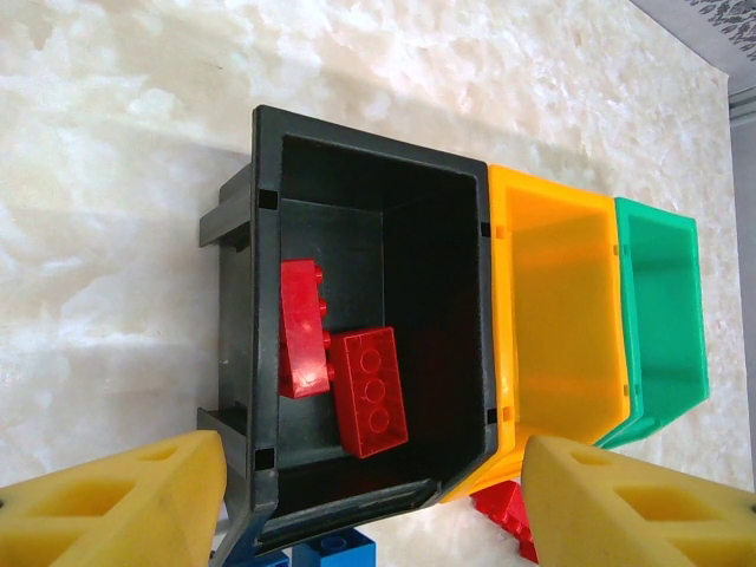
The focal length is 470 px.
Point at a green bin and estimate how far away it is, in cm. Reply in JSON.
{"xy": [662, 307], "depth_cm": 37.5}
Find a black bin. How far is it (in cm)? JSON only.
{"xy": [254, 236], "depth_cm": 16.2}
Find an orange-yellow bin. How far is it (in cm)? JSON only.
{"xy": [555, 307], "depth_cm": 32.3}
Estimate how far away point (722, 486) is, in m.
0.070
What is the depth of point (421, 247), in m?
0.258
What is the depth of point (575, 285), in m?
0.310
